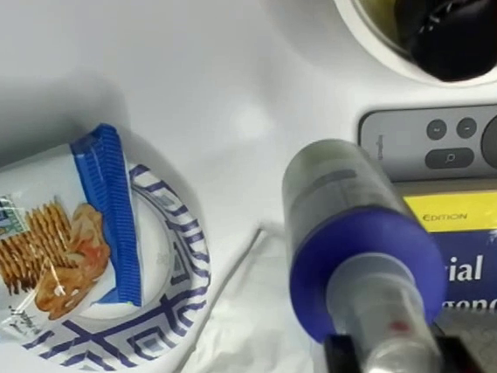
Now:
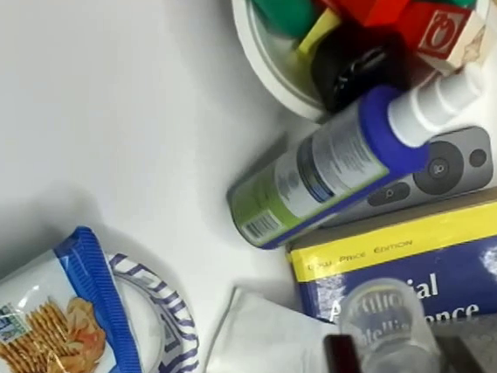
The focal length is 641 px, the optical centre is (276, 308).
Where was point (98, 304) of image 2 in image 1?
[108, 216]
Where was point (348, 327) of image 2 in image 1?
moved
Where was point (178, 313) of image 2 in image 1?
[194, 244]
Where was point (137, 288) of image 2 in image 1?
[153, 208]
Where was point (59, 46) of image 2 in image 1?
out of view
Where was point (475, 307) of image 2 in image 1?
out of view
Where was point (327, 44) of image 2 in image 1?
out of view
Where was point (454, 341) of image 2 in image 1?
on the gripper
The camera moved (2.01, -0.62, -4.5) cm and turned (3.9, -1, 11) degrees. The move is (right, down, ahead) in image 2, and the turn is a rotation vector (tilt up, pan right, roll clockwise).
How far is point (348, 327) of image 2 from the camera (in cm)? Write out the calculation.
Same point in image 1: it moved, so can't triangulate
Depth by eye ≈ 17.0 cm
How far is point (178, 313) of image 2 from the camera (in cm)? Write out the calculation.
Same point in image 1: (194, 244)
Lens distortion: small
Corrected for the turn = (194, 244) rotated by (-3.9, 1, -11) degrees = (199, 303)
Parallax in x = 199 − 178 = 21 px
Pixels from centre = 199 − 276 = -77 px
Depth = (focal length × move right − pixels from centre × move ahead) / parallax = (641 × 2.01 − (-77) × (-4.5)) / 21 = (1288.41 − 346.5) / 21 = 941.91 / 21 = 44.9 cm
